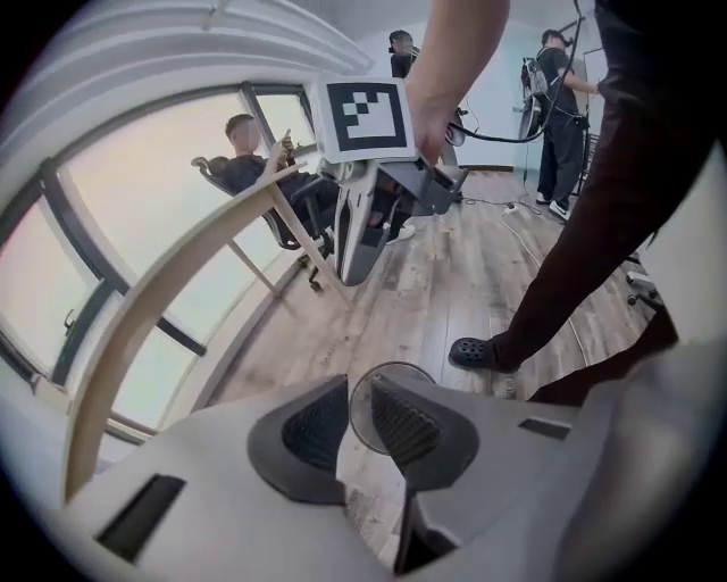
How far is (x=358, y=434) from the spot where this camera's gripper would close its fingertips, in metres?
0.65

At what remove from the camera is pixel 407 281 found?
3.257 ft

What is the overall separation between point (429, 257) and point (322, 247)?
2.600 feet

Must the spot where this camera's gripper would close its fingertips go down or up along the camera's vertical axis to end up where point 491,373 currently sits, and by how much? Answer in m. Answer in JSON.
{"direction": "down", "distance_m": 0.270}

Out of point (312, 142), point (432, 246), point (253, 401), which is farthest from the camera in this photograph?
point (312, 142)

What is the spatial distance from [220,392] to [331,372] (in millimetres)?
792

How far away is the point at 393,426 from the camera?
0.08 metres

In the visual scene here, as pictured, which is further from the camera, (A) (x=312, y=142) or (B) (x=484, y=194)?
(A) (x=312, y=142)

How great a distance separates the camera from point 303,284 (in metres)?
1.29

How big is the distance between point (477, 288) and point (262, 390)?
1269 millimetres

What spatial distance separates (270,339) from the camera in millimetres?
999

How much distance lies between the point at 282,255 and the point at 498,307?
5.739 ft

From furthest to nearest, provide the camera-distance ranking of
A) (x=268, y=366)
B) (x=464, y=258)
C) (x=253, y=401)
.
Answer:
(x=464, y=258), (x=268, y=366), (x=253, y=401)

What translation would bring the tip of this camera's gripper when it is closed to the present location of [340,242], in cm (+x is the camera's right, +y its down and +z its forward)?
(-3.2, -11.1, 9.1)

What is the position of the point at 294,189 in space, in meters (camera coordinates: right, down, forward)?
(-0.368, -0.574, 0.850)

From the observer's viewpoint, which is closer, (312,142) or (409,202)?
(409,202)

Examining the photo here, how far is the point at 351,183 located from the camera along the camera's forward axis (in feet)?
0.46

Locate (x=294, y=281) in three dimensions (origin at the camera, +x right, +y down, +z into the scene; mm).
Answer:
(-539, -76, 1360)

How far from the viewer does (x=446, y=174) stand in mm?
152

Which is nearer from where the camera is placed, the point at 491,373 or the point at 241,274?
the point at 491,373

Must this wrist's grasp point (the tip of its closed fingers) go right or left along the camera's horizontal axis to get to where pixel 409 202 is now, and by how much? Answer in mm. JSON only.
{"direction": "right", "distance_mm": 43}

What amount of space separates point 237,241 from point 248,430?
1.63 metres

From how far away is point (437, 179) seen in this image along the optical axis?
15.0cm

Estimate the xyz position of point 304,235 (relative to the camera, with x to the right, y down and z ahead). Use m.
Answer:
(-0.215, -0.214, 0.634)

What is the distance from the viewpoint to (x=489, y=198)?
142.4cm

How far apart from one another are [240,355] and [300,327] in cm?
49.4

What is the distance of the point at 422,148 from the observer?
4.99 inches
